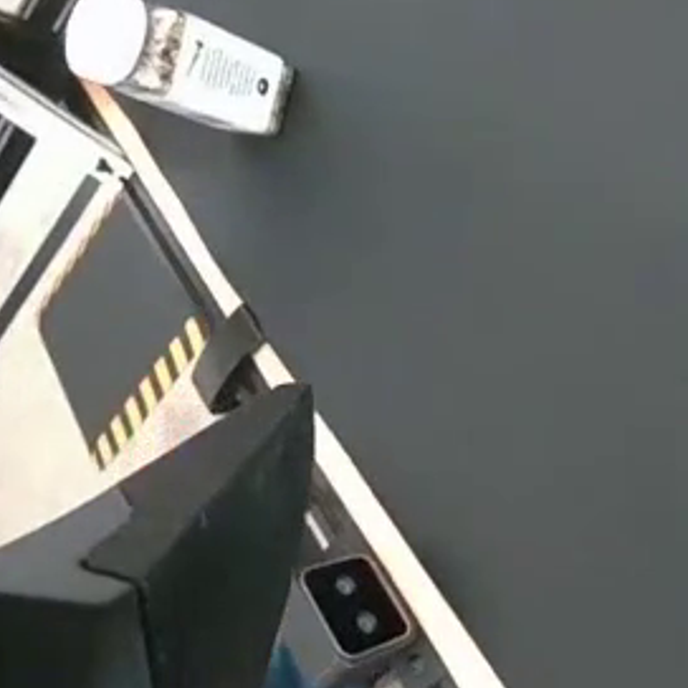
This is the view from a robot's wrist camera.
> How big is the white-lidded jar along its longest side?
110 mm
